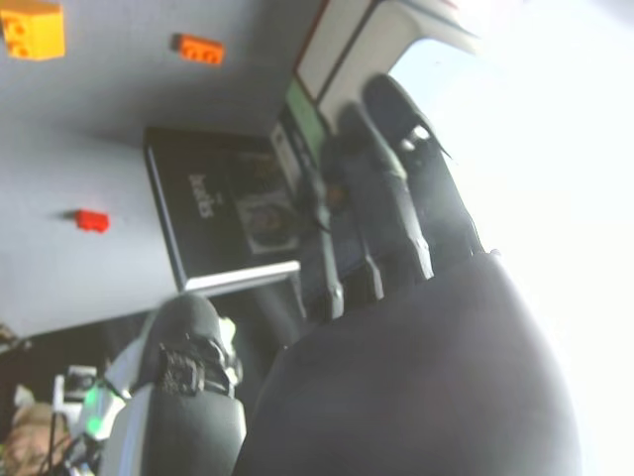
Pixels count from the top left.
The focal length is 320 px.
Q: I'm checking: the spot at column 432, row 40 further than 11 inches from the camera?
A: No
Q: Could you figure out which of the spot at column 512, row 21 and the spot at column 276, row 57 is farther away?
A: The spot at column 512, row 21
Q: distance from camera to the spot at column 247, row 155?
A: 14 inches
